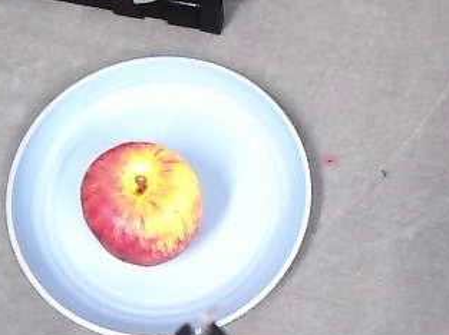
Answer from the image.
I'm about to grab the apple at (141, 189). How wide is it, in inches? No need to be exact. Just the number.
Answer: 3
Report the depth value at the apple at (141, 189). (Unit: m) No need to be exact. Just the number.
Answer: 0.37
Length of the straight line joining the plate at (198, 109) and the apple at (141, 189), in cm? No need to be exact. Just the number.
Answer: 11
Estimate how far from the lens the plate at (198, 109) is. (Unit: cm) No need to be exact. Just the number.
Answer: 46
